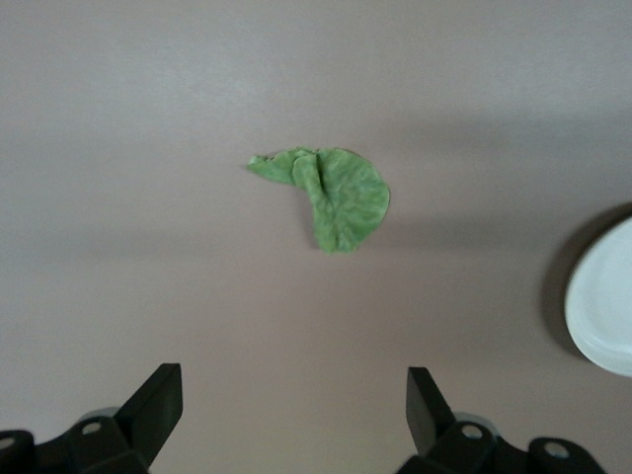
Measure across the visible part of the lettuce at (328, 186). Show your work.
Actual span ≈ 11.9 cm
Edge pixels: (293, 148), (371, 233)
Span in pixels = √((371 − 293)² + (233 − 148)²) = 115 px
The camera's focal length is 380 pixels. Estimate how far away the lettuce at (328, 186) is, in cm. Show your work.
Depth = focal length × actual span ÷ span in pixels = 380 × 11.9 ÷ 115 = 39.3 cm
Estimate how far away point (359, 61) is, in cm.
35.5
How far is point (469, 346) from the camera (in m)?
0.444
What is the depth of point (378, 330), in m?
0.443
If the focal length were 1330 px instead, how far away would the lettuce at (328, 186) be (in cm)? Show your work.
Depth = focal length × actual span ÷ span in pixels = 1330 × 11.9 ÷ 115 = 137.6 cm
